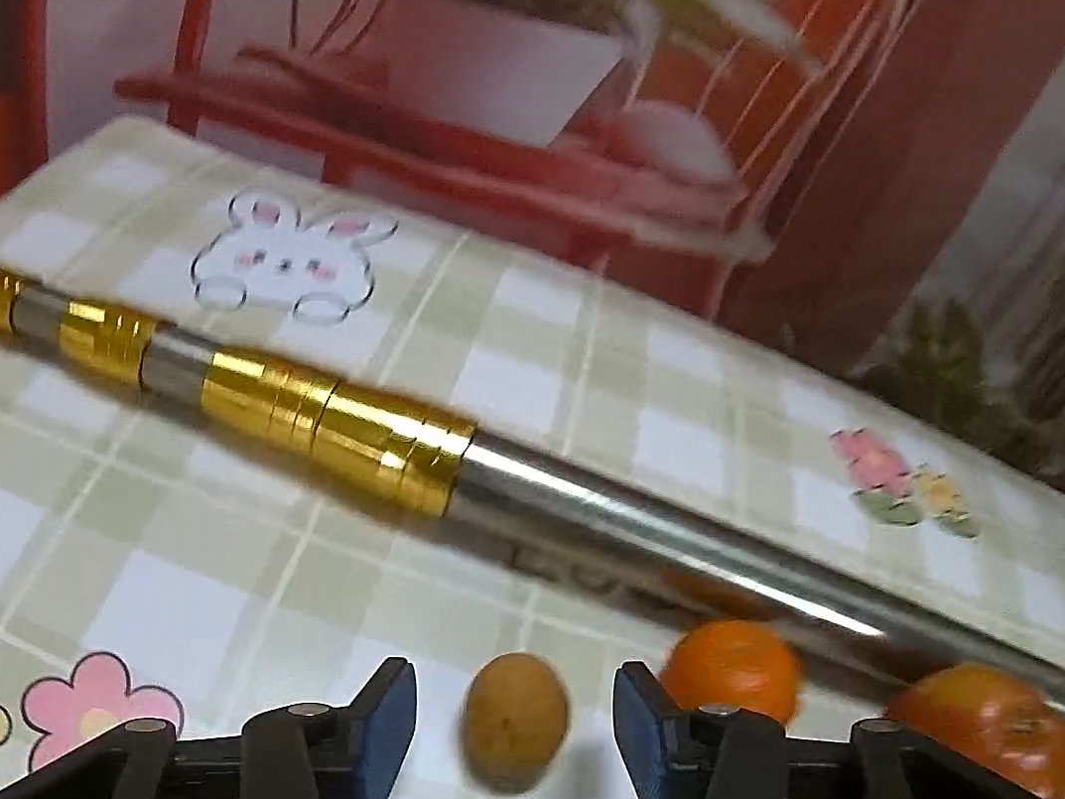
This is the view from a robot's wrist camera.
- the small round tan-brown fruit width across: 0.025 m
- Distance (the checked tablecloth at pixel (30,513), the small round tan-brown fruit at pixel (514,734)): 0.142 m
